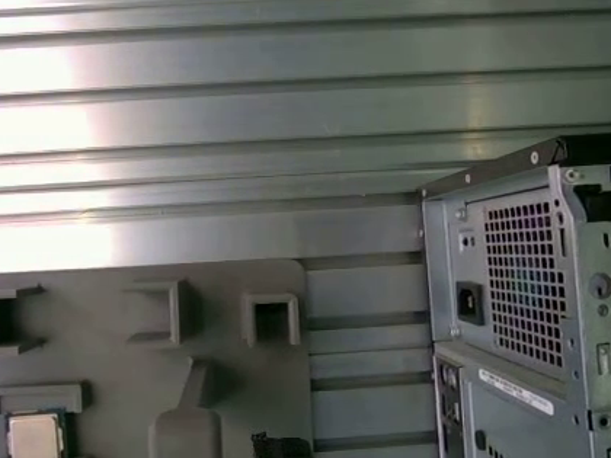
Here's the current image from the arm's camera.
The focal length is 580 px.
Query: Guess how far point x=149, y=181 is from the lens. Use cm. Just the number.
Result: 37.2
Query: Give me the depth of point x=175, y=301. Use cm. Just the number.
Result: 32.6
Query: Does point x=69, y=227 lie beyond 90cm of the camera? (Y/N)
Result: N
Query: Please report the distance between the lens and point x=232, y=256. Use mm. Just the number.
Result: 375
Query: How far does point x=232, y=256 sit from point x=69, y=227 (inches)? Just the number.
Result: 4.3
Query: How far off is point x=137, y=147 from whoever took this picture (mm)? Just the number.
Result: 372
